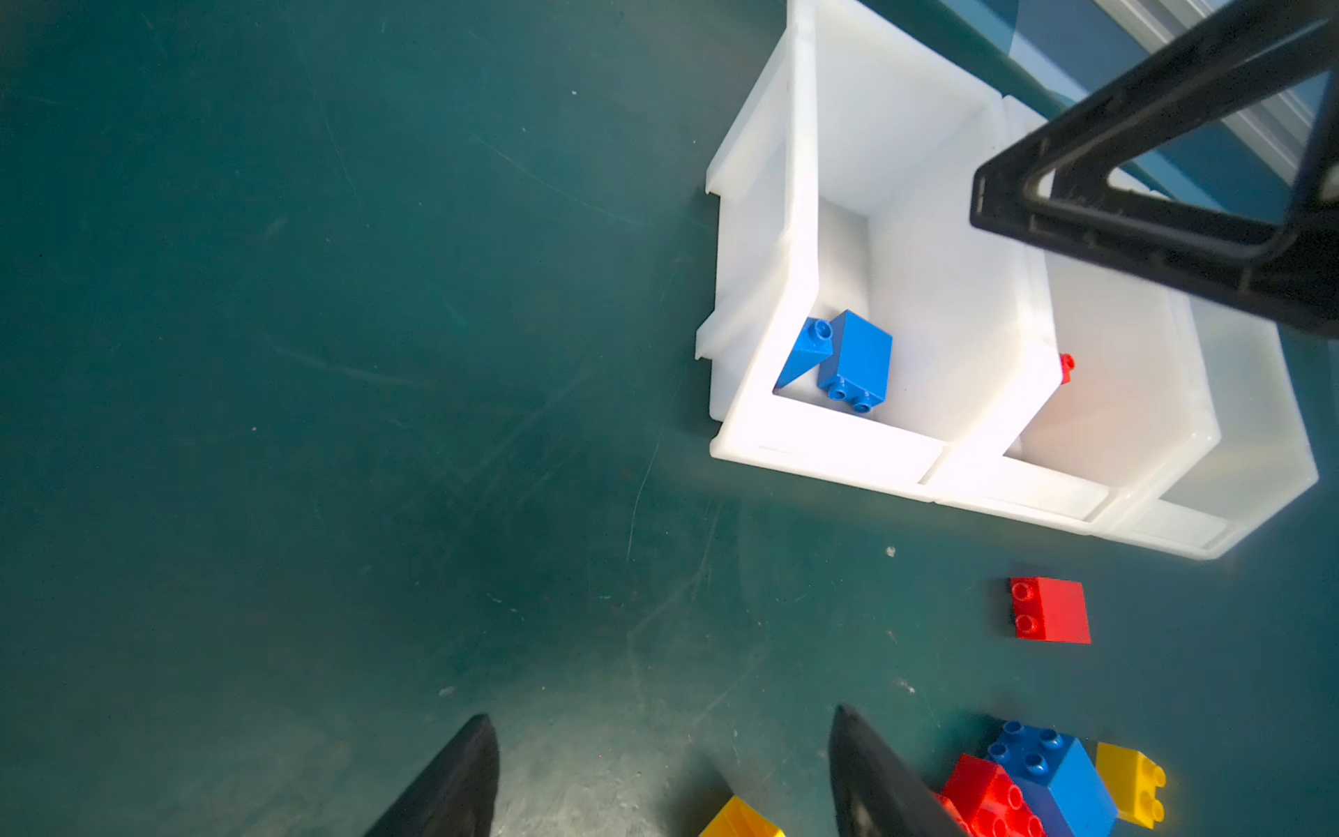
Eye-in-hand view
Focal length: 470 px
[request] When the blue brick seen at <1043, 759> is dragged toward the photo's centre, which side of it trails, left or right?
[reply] Right
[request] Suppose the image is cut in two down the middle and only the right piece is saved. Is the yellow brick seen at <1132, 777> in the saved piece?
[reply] Yes
